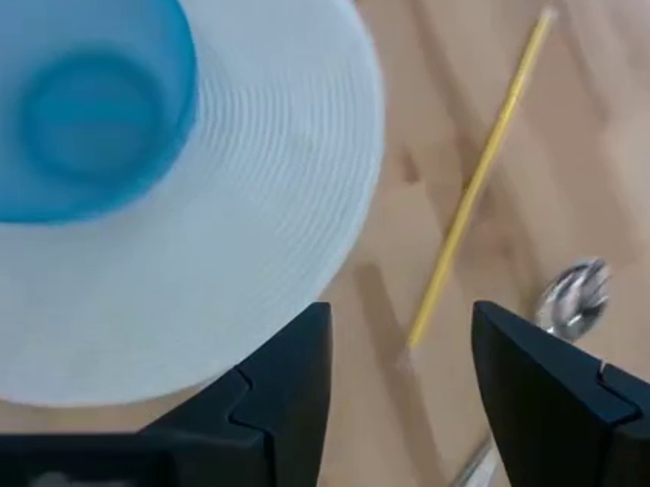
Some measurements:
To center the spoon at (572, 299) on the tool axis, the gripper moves 0.125 metres to the right and 0.095 metres down.
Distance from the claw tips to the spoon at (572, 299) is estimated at 0.256 metres.
